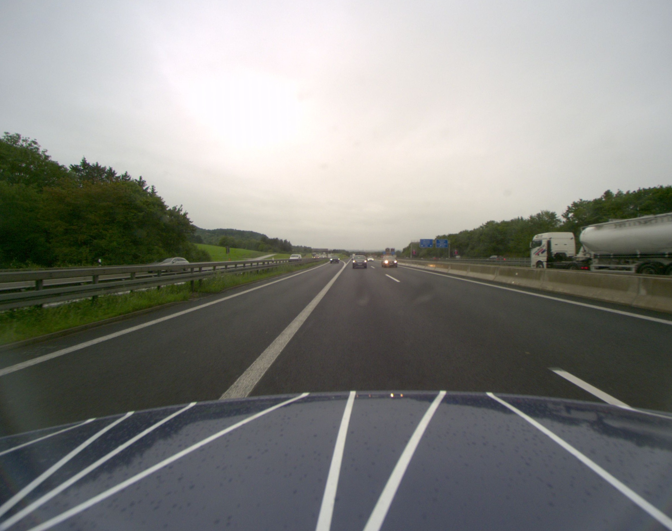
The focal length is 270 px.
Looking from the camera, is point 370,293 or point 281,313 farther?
point 370,293

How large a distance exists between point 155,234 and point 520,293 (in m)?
41.7

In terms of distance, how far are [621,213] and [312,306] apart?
5991cm

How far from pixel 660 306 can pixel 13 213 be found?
4587 cm

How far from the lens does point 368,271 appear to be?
2677 cm

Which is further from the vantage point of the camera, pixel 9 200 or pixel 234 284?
pixel 9 200

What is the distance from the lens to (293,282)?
17.4 metres

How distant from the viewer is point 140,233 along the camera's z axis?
31.6m

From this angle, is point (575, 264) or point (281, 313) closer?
point (281, 313)

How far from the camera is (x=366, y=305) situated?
8904mm

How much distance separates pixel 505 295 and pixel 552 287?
178 cm

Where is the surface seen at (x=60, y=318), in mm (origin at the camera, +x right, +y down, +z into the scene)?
(-6954, 1333, 7312)

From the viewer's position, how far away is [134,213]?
99.8 feet

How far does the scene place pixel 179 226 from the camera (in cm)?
3930

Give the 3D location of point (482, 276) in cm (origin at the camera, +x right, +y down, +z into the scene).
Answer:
(866, 65, 1506)

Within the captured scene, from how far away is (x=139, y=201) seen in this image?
30.4 m

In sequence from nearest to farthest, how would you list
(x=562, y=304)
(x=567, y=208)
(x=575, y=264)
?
(x=562, y=304) → (x=575, y=264) → (x=567, y=208)

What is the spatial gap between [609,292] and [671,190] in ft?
183

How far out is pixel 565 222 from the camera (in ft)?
188

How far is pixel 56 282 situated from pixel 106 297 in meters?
1.20

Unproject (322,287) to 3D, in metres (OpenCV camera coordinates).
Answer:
(-0.60, 1.16, 14.01)

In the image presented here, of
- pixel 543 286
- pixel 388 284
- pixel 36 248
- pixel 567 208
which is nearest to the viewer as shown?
pixel 543 286

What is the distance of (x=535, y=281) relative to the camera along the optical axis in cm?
1058
